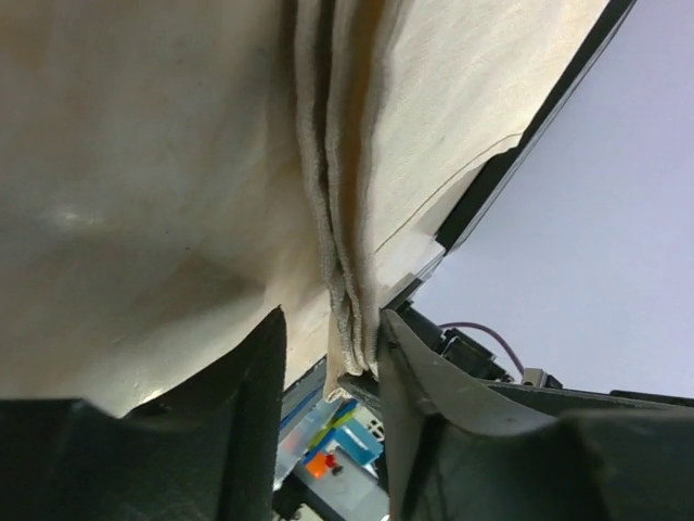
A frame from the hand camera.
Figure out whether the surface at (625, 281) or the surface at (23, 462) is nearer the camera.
the surface at (23, 462)
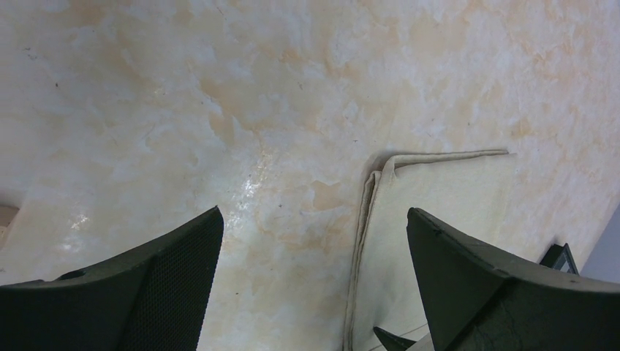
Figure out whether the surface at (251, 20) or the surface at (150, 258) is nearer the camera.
the surface at (150, 258)
